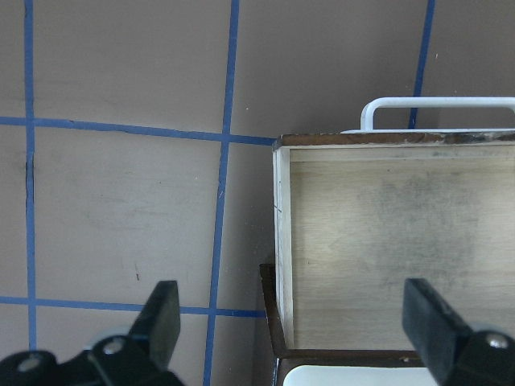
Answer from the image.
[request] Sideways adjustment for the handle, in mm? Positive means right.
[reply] 118
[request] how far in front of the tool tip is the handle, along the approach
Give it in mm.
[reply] 207
